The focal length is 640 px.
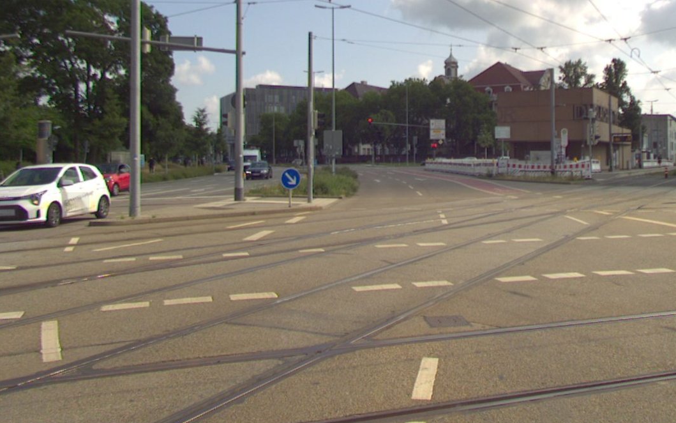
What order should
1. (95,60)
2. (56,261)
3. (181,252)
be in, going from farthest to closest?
(95,60)
(181,252)
(56,261)

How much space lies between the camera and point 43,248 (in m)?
11.3

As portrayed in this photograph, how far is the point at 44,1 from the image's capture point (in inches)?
2356

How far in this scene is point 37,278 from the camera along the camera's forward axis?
8479 mm

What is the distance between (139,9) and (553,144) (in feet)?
133

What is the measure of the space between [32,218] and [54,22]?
172 feet

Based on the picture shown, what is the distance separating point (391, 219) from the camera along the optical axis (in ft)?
54.7

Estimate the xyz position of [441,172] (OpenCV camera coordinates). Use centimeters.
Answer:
(1187, -426, 7173)

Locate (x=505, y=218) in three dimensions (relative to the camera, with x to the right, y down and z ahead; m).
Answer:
(4.47, 0.19, 16.65)

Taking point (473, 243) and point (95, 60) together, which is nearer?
point (473, 243)

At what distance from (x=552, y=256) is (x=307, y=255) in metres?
3.77

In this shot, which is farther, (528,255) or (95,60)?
(95,60)

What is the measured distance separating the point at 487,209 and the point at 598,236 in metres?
7.44

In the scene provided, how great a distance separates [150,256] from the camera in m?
10.2

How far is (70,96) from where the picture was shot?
6125cm

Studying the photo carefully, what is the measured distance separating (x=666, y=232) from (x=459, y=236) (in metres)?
4.53

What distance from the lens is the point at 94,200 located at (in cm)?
1556

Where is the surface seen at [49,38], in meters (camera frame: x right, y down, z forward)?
(-28.60, -16.89, 65.25)

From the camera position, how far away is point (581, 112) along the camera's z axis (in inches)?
2166

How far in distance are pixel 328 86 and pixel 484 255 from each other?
775 inches

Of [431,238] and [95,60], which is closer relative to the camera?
[431,238]

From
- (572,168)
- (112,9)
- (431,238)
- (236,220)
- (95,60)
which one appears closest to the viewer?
(431,238)

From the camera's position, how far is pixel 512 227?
14481mm
